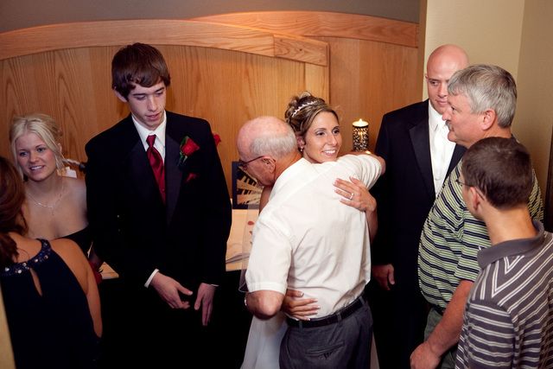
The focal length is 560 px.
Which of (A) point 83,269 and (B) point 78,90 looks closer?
(A) point 83,269

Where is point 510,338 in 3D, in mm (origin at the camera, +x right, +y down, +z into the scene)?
(601, 396, 1438)

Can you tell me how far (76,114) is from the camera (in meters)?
3.19

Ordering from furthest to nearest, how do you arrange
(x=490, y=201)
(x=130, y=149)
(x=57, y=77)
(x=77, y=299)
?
(x=57, y=77), (x=130, y=149), (x=77, y=299), (x=490, y=201)

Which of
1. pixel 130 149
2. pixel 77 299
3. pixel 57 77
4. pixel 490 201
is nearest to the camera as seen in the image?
pixel 490 201

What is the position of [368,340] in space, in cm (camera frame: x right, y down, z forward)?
(35, 59, 212)

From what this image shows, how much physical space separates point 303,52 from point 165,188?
1320 mm

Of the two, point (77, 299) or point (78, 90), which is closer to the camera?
point (77, 299)

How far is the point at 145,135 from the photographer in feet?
7.68

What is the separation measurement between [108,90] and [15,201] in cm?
156

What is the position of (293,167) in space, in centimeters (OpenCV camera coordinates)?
(6, -6, 191)

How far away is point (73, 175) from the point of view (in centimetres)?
295

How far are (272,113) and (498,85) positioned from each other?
165 cm

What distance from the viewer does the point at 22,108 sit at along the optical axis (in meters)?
3.14

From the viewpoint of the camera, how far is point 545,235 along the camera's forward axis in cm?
155

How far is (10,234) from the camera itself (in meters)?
1.72

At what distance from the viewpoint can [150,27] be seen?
3039 mm

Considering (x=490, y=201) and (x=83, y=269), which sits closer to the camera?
(x=490, y=201)

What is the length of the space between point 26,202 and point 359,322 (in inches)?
58.3

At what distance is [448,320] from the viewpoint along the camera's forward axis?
178 cm

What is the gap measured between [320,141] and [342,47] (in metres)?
1.48

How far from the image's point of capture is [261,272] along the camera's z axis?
1756 mm

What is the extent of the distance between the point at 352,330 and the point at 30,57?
226cm
